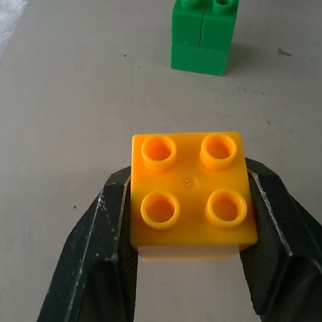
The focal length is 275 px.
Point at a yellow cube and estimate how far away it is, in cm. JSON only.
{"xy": [191, 191], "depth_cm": 7.6}
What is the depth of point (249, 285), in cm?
7.9
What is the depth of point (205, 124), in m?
0.150
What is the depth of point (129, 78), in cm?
16.7
